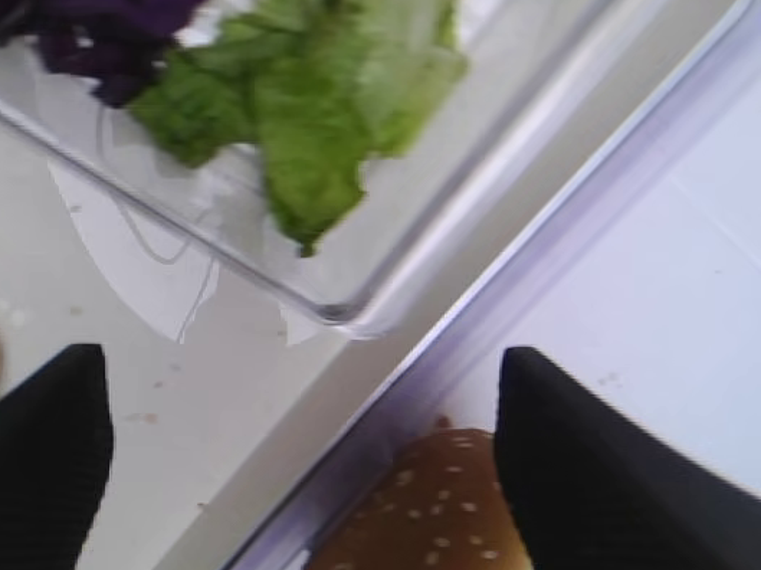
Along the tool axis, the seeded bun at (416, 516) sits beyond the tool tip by 5 cm.
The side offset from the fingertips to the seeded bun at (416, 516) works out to 3 cm right.
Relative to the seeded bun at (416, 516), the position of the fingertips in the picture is higher.
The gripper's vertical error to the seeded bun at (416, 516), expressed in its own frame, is 7 cm down.
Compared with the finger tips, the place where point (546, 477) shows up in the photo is lower.
